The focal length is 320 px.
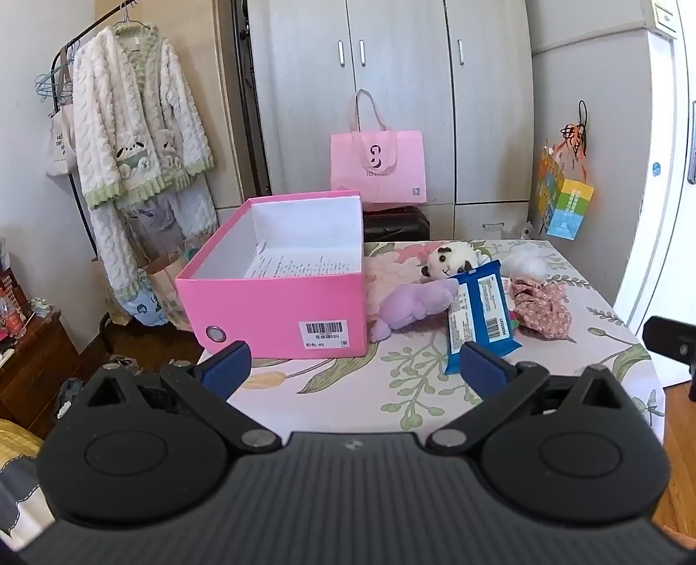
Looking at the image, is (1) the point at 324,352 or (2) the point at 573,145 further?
(2) the point at 573,145

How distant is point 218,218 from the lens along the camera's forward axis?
136.4cm

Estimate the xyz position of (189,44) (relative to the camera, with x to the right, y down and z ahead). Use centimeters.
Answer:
(-66.7, -92.1, 97.5)

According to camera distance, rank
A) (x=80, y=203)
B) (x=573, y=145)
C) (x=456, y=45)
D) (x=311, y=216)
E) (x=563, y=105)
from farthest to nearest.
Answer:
(x=80, y=203) → (x=456, y=45) → (x=563, y=105) → (x=573, y=145) → (x=311, y=216)

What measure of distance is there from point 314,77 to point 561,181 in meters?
0.87

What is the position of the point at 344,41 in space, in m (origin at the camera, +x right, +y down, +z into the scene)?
(-0.023, -0.789, 0.928)

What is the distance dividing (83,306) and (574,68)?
2.24 metres

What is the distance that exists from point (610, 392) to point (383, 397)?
260mm

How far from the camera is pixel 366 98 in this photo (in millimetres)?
1032

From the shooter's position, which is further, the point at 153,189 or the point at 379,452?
the point at 153,189

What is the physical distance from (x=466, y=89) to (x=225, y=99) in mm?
929

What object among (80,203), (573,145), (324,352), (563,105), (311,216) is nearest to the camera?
(324,352)

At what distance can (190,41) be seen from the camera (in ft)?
3.17

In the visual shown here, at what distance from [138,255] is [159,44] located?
3.279 ft

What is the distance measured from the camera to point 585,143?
74.0 cm

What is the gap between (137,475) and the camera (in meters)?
0.04

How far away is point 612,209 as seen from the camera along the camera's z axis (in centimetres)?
66.2

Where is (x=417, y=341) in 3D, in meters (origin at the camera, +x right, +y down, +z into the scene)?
(0.079, 0.087, 0.373)

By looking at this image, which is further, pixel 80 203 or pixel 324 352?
pixel 80 203

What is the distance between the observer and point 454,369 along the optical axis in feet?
1.05

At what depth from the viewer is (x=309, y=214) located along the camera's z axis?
56.9 cm

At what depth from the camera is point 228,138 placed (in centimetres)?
119.1

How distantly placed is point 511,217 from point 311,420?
4.125 feet
